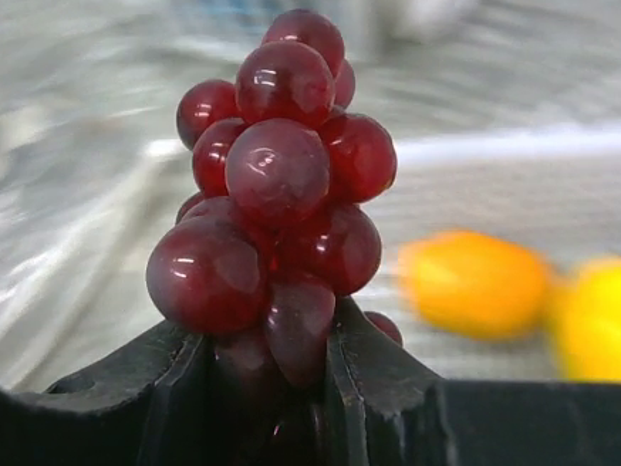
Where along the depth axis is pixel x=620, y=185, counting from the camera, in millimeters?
Pixel x=620, y=185 sits about 386 mm away.
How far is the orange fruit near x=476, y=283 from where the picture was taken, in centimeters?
Estimated at 33.3 cm.
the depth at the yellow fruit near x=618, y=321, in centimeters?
31.6 cm, roughly.
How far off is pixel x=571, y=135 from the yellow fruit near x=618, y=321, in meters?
Roughly 0.150 m.
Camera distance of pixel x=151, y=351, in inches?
About 3.6 in.
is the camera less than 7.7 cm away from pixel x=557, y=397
Yep.
